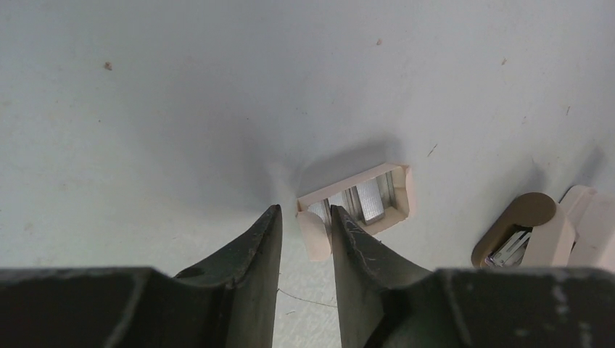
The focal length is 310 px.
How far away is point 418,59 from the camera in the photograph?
0.159 meters

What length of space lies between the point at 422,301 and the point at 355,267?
0.040 meters

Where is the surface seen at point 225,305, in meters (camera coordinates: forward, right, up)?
(0.049, -0.013, -0.021)

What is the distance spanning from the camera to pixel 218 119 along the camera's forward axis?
0.436ft

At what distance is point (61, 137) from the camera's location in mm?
115

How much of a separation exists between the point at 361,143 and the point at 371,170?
0.016 m

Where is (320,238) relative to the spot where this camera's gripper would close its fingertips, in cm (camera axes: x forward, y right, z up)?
(-0.1, 0.7, -1.2)

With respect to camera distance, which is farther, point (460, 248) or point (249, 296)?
point (460, 248)

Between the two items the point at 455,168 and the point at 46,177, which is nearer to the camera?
the point at 46,177

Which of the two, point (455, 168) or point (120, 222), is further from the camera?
point (455, 168)

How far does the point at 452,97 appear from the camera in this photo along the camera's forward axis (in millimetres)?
173

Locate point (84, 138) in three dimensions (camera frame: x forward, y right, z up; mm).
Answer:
(118, -86, 14)

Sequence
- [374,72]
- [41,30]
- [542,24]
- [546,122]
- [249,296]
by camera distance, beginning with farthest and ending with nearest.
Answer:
[546,122] → [542,24] → [374,72] → [41,30] → [249,296]

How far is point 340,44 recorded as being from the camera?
142mm

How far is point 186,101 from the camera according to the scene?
126 millimetres

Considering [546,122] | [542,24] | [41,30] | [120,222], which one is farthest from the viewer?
[546,122]

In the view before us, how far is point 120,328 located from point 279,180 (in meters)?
0.121

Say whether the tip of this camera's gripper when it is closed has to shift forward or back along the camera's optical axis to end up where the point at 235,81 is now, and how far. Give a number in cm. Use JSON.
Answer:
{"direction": "back", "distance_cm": 1.9}

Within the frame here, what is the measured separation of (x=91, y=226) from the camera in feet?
0.417

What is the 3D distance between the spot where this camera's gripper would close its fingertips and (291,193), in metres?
0.013

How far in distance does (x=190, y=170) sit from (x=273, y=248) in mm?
55

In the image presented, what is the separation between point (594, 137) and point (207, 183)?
10.84 inches

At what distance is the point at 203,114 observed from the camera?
0.427 ft

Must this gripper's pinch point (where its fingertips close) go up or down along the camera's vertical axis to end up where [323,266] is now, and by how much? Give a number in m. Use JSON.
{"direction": "down", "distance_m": 0.034}

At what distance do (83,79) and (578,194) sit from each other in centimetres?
31.1

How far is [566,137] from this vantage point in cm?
21.9

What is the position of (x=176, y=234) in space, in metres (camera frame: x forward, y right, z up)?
(0.141, -0.060, -0.027)
